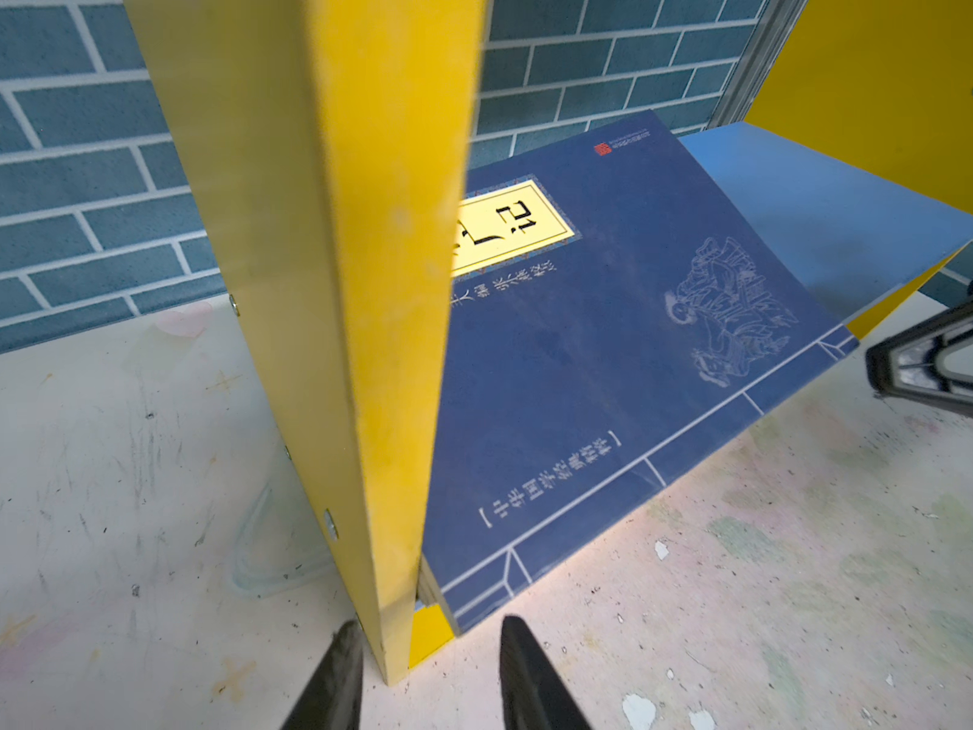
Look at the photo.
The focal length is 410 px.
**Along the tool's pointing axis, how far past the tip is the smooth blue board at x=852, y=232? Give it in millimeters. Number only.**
239

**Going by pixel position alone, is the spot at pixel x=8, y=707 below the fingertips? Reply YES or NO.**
YES

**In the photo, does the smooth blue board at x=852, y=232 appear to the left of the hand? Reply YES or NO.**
NO

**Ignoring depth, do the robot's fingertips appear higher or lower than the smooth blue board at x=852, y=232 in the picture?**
lower

